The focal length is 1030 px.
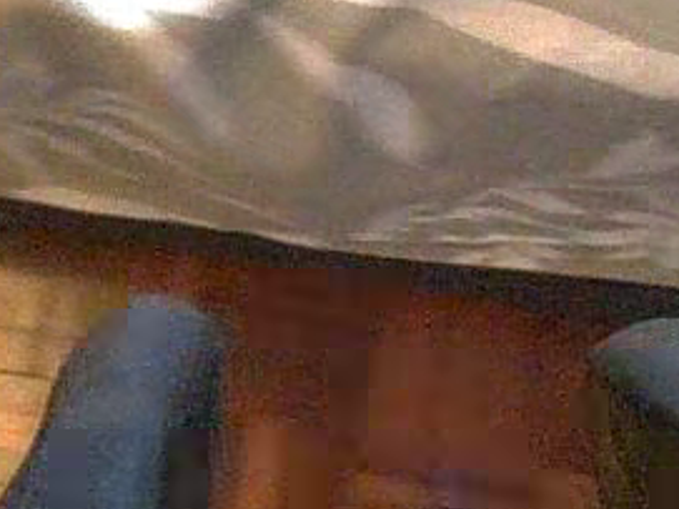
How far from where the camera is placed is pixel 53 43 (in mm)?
296

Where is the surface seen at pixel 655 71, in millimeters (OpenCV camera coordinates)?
(92, -54, 300)

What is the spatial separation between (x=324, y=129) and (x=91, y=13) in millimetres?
88

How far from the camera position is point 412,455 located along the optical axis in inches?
26.25

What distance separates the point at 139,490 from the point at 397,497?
2.021 ft

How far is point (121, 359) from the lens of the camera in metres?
0.084

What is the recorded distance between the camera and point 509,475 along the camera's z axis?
2.188 ft

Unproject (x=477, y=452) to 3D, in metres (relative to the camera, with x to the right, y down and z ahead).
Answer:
(0.091, 0.133, 0.668)

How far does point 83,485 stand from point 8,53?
0.867ft

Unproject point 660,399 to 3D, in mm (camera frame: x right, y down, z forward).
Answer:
(26, 12, 82)

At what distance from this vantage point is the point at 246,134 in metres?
0.337

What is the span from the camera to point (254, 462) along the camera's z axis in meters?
0.664

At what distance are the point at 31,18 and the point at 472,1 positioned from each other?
0.125 metres

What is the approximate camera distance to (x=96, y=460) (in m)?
0.069

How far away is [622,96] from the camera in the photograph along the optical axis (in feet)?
1.021

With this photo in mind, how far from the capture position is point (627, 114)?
32.3 cm
